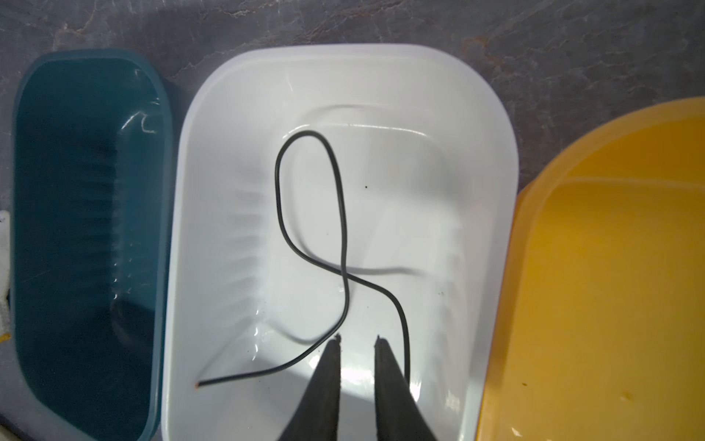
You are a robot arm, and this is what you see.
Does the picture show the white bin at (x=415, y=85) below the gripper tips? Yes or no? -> No
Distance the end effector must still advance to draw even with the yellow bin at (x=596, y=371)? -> 20 mm
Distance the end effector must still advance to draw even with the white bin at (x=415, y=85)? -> 59 mm
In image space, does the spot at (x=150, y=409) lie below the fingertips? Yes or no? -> Yes
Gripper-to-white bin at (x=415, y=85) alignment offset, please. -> Right: 27 mm / up: 85 mm
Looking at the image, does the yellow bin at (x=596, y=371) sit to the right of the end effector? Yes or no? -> Yes
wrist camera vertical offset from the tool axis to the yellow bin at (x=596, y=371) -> Down: 45 mm
